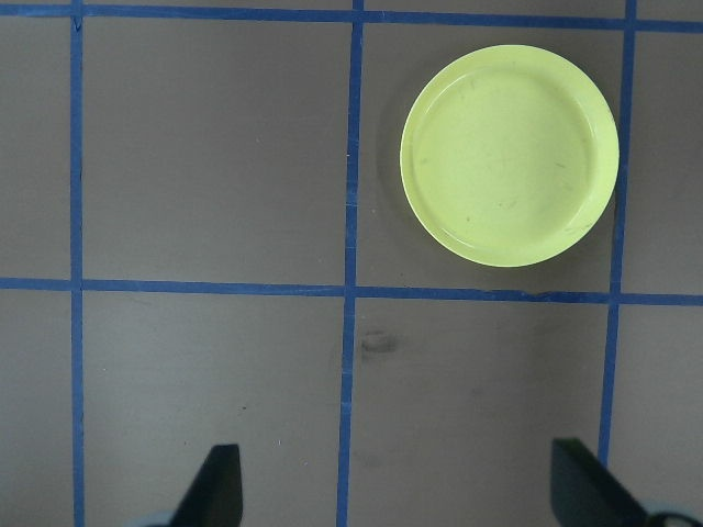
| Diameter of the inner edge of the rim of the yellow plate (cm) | 17.2 cm |
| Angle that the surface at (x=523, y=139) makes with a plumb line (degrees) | 90 degrees |
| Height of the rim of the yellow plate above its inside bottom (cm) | 1.2 cm |
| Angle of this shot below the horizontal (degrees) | 85 degrees |
